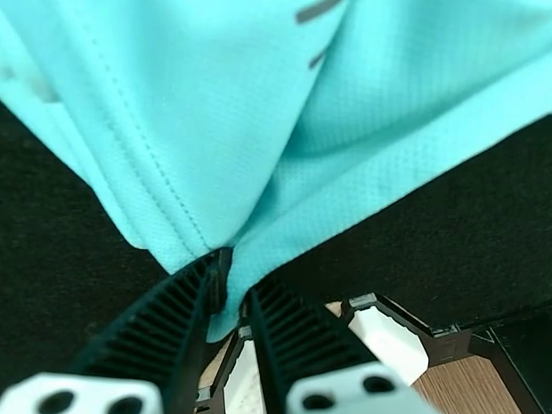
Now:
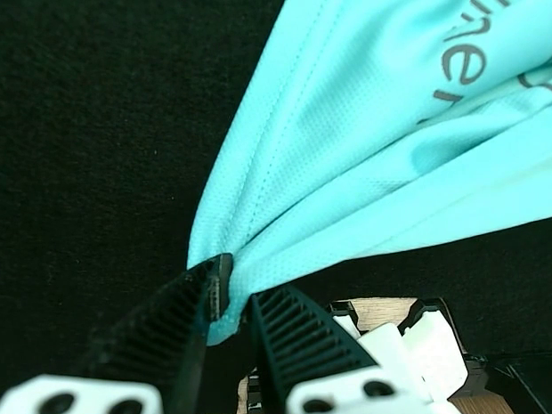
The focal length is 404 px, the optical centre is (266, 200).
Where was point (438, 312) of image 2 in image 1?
[372, 308]
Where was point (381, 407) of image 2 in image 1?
on the gripper
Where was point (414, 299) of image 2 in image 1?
[338, 302]
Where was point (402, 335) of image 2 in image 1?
hidden
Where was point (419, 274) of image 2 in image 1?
[331, 280]
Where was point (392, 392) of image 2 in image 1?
on the gripper
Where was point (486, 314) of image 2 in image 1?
[440, 293]
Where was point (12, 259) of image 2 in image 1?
out of view
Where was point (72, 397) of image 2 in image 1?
on the gripper
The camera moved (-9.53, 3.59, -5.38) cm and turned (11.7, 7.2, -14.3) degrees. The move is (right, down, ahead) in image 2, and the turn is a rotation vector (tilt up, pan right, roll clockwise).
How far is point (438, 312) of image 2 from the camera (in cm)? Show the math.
Match in image 1: (372, 308)
Lens distortion: small
With the camera's turn undone = (372, 308) rotated by (-11.7, -7.2, 14.3) degrees = (284, 417)
Shift in x = 284 - 438 = -154 px
Pixels from centre = 284 - 266 = 18 px
Depth = (focal length * move right - pixels from centre * move ahead) / shift = (404 * (-9.53) - 18 * (-5.38)) / (-154) = (-3850.12 - (-96.84)) / (-154) = -3753.28 / (-154) = 24.4 cm
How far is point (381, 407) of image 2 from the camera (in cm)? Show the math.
Match in image 1: it moves with the camera, so can't triangulate
Estimated depth: about 7.2 cm
